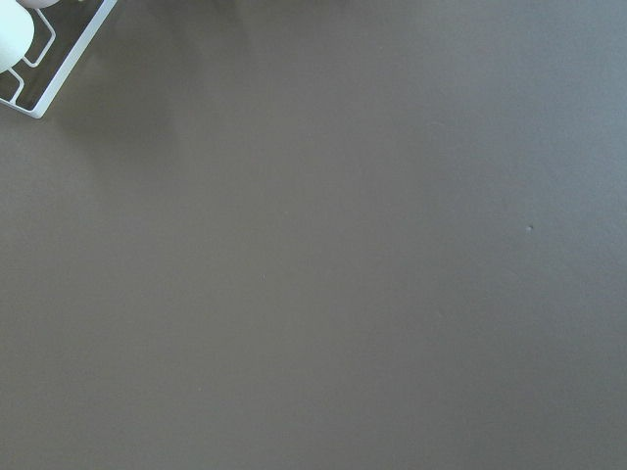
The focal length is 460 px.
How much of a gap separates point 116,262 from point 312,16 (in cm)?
32.1

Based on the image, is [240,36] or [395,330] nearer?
[395,330]

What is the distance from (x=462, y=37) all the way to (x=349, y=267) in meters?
0.275

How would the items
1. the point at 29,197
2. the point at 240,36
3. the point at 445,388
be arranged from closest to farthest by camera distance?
1. the point at 445,388
2. the point at 29,197
3. the point at 240,36

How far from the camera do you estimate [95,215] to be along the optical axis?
17.09 inches

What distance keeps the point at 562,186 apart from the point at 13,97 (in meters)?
0.544

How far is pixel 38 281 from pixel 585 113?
561mm

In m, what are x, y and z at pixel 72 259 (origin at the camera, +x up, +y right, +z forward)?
(-0.021, -0.225, 0.425)

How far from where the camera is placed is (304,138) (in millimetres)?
454

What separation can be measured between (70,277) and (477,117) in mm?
425

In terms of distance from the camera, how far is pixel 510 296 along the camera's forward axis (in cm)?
42.8

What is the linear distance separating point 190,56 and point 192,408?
345 millimetres

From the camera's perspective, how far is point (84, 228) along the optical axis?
0.432m

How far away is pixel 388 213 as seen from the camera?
17.37 inches

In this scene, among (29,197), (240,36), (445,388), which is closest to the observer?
(445,388)

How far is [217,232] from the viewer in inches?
17.07

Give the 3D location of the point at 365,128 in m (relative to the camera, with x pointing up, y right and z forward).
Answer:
(0.110, 0.052, 0.458)

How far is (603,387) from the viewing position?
0.414 metres

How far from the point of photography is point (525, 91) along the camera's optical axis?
470 mm

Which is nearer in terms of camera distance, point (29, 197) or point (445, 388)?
point (445, 388)

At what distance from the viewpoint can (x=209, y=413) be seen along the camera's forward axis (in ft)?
1.316

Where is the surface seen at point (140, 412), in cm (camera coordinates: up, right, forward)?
(-15.4, -15.2, 40.0)
